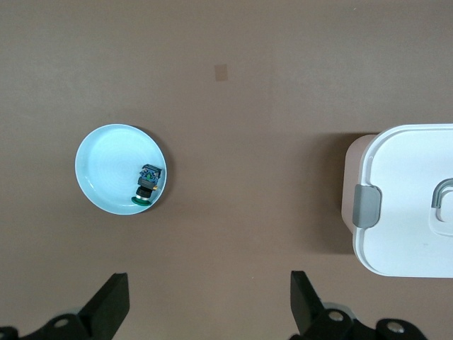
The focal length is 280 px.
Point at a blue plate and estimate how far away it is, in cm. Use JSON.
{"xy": [112, 155], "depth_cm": 56.0}
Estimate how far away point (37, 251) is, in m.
0.614
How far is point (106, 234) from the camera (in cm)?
60.0
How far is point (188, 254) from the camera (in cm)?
60.2
